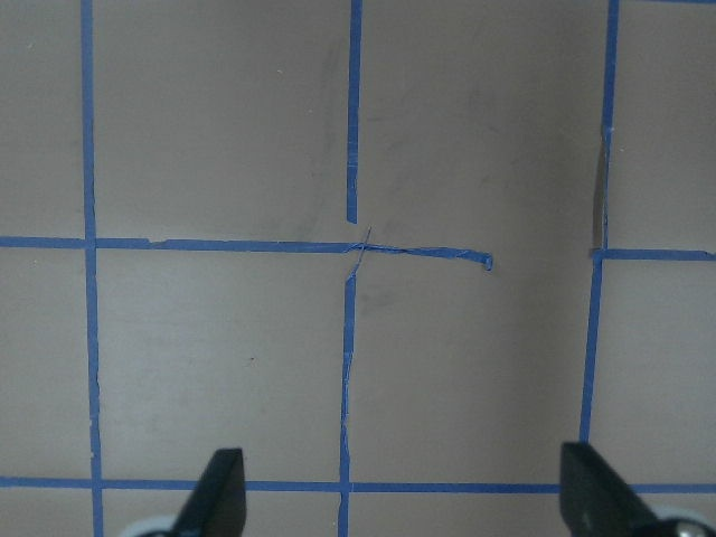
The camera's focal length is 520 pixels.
| estimated depth of the surface at (416, 33) (cm) | 47.1 |
| range to the surface at (580, 162) (cm) | 48.8 |
| depth at the surface at (422, 457) (cm) | 51.7 |
| the surface at (677, 373) distance to camera (cm) | 51.3 |
